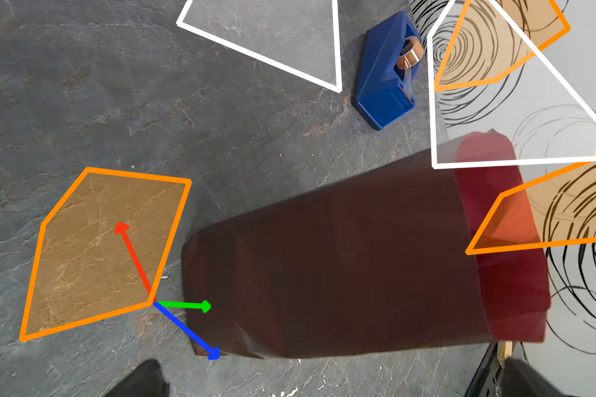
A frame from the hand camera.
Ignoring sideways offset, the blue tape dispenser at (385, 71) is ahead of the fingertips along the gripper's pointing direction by 41 cm.
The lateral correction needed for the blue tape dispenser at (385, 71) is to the right.
